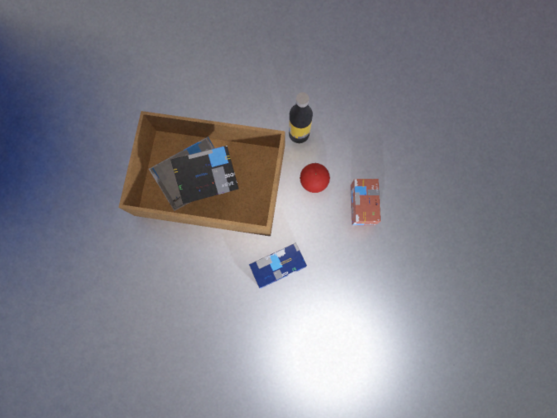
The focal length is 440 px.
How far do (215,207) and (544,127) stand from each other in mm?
958

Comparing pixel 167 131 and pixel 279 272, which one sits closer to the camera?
pixel 279 272

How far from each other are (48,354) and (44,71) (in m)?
0.81

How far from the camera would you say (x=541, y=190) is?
1208mm

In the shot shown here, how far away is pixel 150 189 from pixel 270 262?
1.323 feet

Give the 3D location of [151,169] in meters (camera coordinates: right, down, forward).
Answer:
(-0.334, -0.104, 1.144)

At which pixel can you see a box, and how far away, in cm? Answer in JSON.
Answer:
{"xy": [365, 202], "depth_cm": 113.2}

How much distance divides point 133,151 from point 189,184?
0.18 meters

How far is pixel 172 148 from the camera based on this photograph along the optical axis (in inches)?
48.74

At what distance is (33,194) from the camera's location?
48.03 inches

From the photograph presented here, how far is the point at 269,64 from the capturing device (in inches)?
50.70

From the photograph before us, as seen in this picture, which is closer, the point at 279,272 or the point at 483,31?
the point at 279,272

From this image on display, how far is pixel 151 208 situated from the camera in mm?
1206

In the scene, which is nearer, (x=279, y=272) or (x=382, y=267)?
(x=279, y=272)

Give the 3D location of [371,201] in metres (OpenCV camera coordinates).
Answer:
(0.240, -0.019, 1.132)

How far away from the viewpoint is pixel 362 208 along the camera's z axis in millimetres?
1129

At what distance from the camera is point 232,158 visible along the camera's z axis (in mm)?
1231

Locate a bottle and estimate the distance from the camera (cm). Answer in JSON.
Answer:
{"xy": [300, 119], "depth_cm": 108.7}

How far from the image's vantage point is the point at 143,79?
128.2cm
